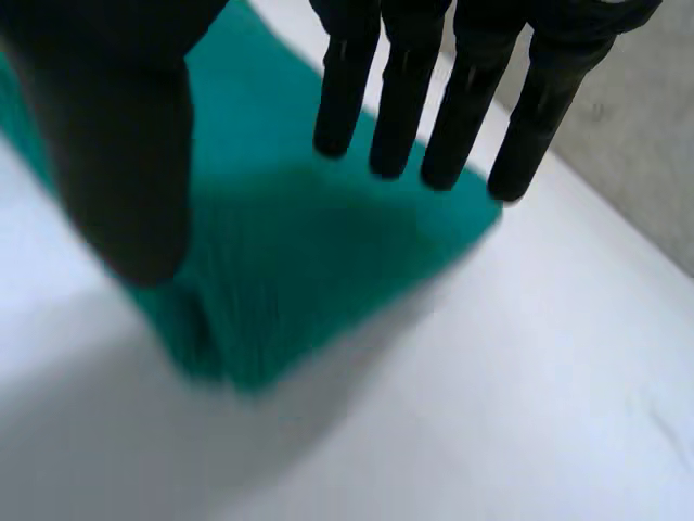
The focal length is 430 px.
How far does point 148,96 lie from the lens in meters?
0.065

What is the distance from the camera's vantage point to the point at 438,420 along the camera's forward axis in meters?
0.180

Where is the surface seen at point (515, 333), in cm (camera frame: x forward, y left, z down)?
(25.5, -10.3, 4.6)

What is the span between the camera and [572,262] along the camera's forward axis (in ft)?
1.253

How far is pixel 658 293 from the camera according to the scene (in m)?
0.456

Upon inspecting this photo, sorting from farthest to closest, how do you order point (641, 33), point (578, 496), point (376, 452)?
point (641, 33) > point (578, 496) > point (376, 452)

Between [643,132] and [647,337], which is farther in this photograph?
[643,132]

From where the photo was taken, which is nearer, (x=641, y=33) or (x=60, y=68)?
(x=60, y=68)

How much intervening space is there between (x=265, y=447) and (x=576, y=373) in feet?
0.682

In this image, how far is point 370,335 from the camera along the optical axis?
19.2 cm

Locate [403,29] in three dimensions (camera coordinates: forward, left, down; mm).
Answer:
(125, -18, -67)

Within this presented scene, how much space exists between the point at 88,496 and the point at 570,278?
35.9 cm

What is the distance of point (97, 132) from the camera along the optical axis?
65mm

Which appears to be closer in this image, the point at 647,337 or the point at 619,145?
the point at 647,337

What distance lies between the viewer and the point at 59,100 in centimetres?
6.3

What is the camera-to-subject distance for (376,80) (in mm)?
452

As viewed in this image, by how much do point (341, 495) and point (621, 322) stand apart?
1.029 feet

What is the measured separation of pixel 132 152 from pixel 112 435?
0.301 ft

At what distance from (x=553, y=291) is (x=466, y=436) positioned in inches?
7.16

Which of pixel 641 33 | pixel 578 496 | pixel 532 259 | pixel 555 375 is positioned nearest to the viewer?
pixel 578 496

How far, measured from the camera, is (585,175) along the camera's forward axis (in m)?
0.585

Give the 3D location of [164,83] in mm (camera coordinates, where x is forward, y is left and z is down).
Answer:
(65, 28, -27)

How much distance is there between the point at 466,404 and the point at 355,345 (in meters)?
0.061
